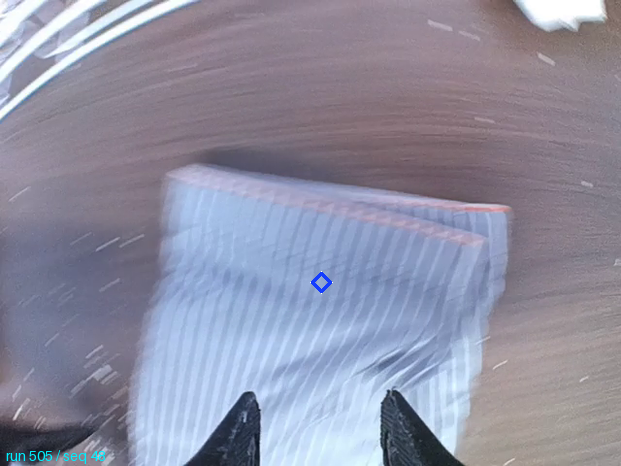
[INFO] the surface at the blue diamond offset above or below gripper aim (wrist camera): 0.7 cm up
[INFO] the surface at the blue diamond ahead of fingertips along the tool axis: 6.4 cm
